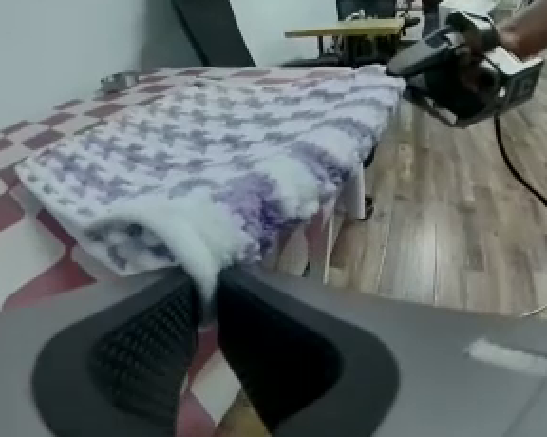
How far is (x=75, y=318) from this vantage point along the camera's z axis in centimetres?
6.9

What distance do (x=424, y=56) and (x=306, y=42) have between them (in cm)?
215.0

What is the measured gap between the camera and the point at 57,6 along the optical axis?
1.437 feet

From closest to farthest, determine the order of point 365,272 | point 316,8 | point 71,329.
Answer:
point 71,329 < point 365,272 < point 316,8

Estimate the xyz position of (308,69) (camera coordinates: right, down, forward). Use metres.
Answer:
(0.087, -0.310, 0.565)

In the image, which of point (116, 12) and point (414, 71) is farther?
point (116, 12)

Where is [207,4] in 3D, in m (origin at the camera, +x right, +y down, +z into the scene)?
(-0.203, -0.741, 0.798)

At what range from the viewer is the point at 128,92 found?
1.798ft

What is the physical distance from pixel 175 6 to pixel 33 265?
77.2 centimetres

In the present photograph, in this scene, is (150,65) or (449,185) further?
(449,185)

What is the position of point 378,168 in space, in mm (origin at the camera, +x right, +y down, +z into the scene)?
(567, -245, 1542)

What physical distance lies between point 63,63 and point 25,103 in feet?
0.48

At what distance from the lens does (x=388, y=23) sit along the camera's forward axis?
1356 millimetres

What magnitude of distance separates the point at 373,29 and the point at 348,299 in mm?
1585

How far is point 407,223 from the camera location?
1236 millimetres

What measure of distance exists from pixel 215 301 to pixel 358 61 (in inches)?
77.31

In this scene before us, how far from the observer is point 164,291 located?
9.2cm

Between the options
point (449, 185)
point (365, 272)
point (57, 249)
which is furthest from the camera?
point (449, 185)

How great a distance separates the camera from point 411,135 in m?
1.78

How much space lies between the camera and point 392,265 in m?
1.09

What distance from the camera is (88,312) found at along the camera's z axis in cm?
7.4

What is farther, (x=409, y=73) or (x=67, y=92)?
(x=67, y=92)

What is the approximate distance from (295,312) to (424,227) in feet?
4.21
